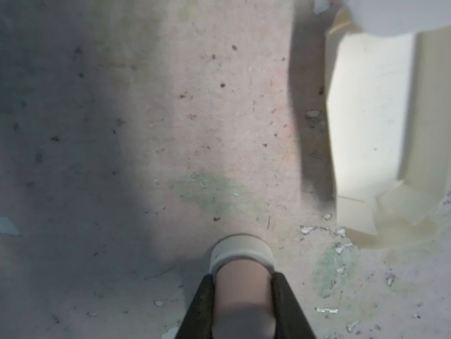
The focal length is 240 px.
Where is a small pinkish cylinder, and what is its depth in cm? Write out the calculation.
Pixel: (243, 297)
Endpoints: (214, 298), (272, 298)
Size in pixels = 272 - 214 = 58 px
Physical size ≈ 2.0 cm
Depth = focal length · physical size / size in pixels = 240 · 2.0 / 58 = 8.3 cm
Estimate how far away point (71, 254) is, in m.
0.100
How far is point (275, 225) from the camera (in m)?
0.096
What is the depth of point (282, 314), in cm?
7.1
